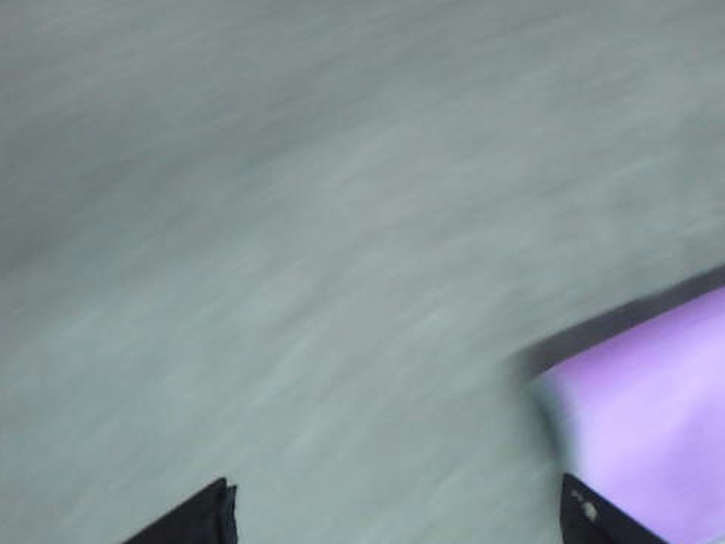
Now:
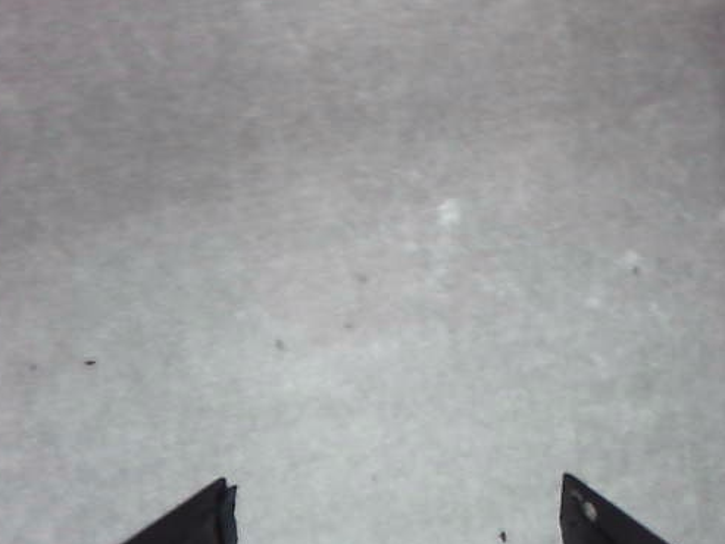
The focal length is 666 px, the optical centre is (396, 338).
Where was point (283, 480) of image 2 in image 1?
out of view
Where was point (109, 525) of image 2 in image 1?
out of view
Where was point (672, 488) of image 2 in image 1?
out of view
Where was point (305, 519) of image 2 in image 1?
out of view
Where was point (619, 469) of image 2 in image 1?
out of view
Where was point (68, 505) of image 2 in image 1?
out of view
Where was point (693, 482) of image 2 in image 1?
out of view
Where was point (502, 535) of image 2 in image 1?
out of view
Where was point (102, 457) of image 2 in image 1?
out of view
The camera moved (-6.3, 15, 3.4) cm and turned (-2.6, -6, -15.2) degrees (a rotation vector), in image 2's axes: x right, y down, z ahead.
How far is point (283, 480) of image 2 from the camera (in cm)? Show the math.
Same point in image 1: out of view, so can't triangulate
Estimated depth ~ 27.8 cm
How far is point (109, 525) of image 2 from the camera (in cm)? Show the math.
Same point in image 1: out of view, so can't triangulate
Estimated depth ~ 27.4 cm
